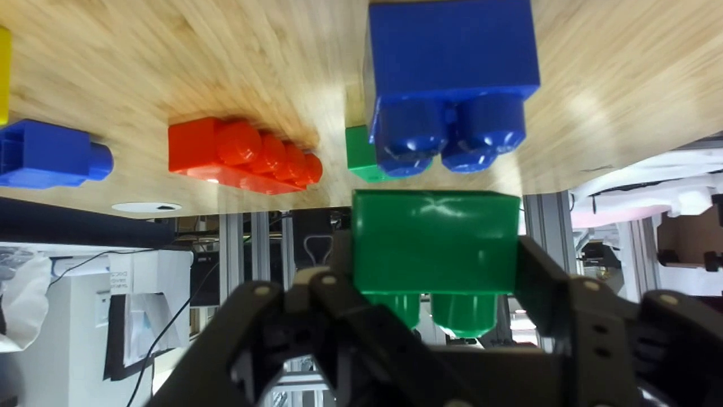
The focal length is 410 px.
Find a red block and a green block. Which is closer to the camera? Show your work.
Red block: at (229, 156), depth ≈ 26.8 cm
Green block: at (435, 236), depth ≈ 15.0 cm
Compare the depths: 15.0 < 26.8
Closer: green block
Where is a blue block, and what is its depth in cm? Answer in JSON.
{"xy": [51, 157], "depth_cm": 26.3}
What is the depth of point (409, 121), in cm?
16.2
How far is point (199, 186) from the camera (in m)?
0.49
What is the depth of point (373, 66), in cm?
16.1
